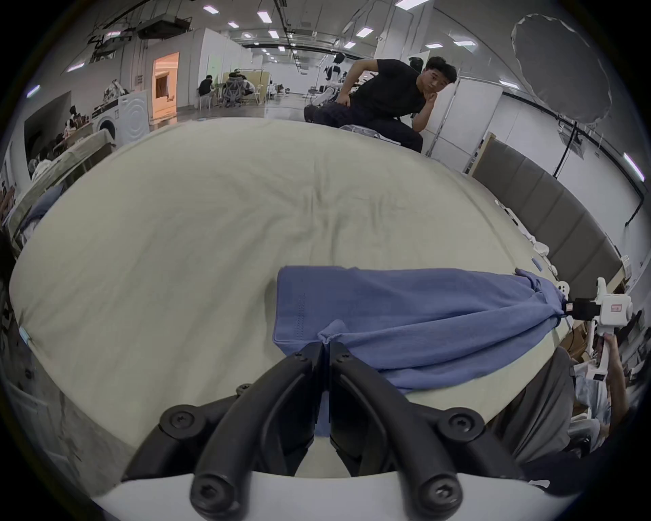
Point (177, 180) — depth?
Options: 93 millimeters | 155 millimeters | 56 millimeters | 259 millimeters
-> 259 millimeters
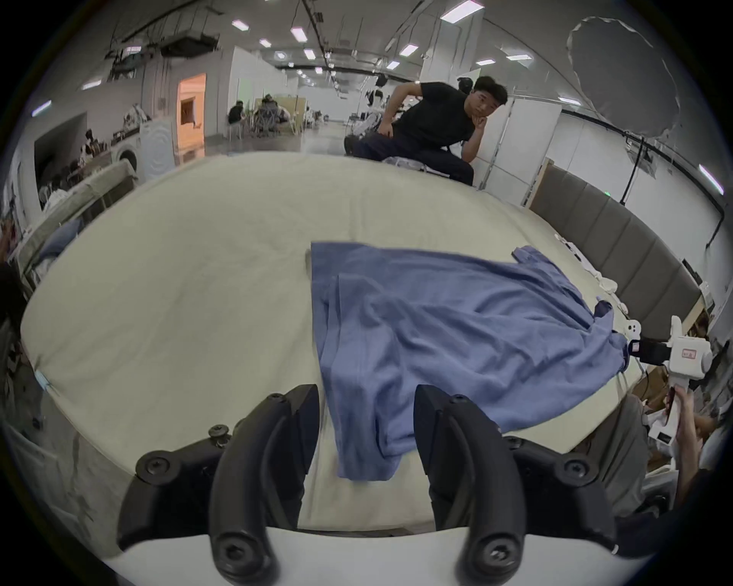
Point (285, 123) — depth?
Options: 3098 millimeters | 4503 millimeters | 6543 millimeters
-> 4503 millimeters
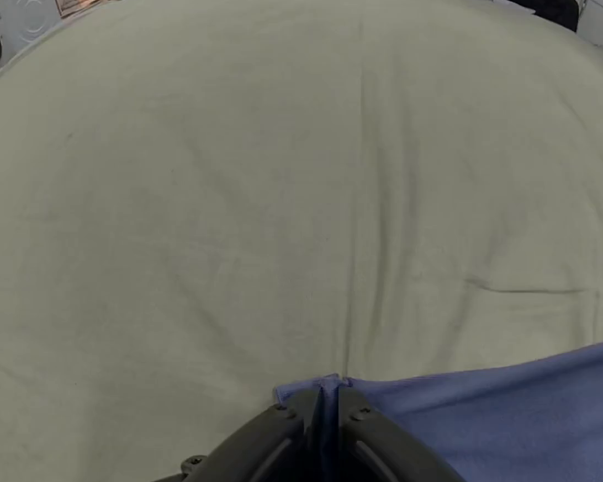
Point (222, 181) — depth?
Options: 1330 millimeters | 305 millimeters | 146 millimeters | 637 millimeters
-> 146 millimeters
